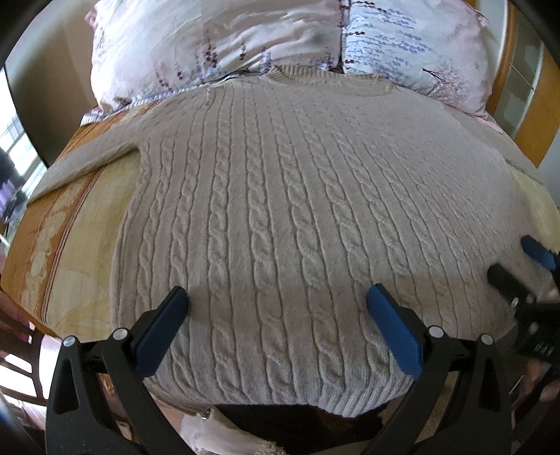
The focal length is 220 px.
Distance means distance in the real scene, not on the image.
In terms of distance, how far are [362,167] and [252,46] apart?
0.29 m

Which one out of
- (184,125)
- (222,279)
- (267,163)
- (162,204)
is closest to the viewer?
(222,279)

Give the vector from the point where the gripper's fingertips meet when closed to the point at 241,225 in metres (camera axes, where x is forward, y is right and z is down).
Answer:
(0.006, -0.024, -0.037)

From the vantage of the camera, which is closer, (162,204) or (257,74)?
(162,204)

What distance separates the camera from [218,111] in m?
0.23

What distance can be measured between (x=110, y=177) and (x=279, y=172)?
19.4 cm

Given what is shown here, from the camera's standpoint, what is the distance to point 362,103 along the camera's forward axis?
9.75 inches

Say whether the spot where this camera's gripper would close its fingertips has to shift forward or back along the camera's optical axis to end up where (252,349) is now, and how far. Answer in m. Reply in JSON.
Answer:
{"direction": "back", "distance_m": 0.034}

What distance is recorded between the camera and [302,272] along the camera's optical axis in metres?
0.12

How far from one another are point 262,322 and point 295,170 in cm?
11.4

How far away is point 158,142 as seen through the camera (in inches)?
7.53

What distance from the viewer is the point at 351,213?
14.0 cm

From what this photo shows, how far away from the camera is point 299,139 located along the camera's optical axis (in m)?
0.19

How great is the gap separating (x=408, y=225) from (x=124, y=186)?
0.827ft

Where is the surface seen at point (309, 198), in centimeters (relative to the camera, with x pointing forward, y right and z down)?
(14.8, 2.2, -2.1)

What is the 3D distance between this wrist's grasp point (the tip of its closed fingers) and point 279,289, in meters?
0.02

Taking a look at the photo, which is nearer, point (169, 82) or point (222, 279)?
point (222, 279)

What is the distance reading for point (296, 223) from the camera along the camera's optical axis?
0.450 ft

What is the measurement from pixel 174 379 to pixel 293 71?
422 mm

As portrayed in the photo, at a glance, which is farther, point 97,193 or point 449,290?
point 97,193

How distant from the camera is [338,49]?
0.29 meters

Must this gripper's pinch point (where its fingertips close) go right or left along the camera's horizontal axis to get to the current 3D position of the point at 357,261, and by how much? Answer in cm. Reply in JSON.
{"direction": "right", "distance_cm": 4.7}

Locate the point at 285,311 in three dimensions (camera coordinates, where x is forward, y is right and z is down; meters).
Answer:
(0.107, 0.003, 0.044)

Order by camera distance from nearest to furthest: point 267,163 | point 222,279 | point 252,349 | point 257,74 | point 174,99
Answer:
point 252,349 < point 222,279 < point 267,163 < point 174,99 < point 257,74

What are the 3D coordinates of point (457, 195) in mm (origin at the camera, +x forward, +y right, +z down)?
(151, 170, -31)

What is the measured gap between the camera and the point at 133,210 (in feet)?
0.47

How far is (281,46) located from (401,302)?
1.279 ft
